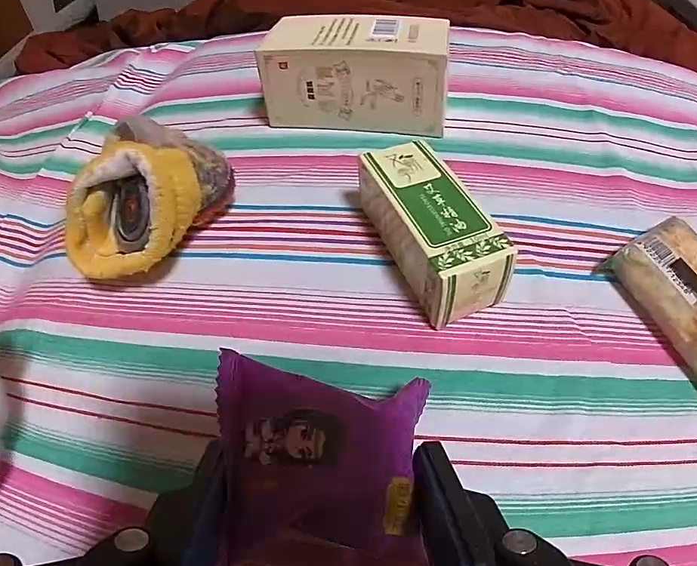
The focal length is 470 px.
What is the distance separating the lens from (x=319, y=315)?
0.572 feet

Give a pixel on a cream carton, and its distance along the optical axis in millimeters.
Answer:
[356,77], 218 millimeters

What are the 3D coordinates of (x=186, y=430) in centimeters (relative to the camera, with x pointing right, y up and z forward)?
(-5.6, -5.1, 14.8)

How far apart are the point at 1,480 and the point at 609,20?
26.30 inches

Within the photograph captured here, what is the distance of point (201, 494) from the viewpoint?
0.09m

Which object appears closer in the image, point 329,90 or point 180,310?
point 180,310

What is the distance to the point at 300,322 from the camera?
173mm

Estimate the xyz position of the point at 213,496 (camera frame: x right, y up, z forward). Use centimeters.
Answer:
(-2.9, -4.6, 9.0)

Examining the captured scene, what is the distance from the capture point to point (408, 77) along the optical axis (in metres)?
0.21

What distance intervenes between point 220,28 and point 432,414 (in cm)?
38.8

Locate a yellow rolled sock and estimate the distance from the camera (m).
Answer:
(137, 213), 0.163 m

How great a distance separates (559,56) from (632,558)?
1.067 ft

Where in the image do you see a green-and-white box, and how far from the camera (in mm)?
(436, 232), 157 mm

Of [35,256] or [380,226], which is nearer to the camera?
[380,226]

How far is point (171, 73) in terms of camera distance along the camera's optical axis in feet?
1.12

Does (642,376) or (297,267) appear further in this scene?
(297,267)

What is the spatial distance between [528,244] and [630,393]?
0.250 ft

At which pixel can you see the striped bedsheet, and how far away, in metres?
(628, 518), 0.116 metres

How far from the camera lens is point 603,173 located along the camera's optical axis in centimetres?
21.4

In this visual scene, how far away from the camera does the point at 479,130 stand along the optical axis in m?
0.24

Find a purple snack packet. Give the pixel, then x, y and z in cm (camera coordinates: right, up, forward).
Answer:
[319, 458], at (-0.7, -4.0, 10.1)

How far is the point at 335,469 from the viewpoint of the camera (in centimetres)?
10.1
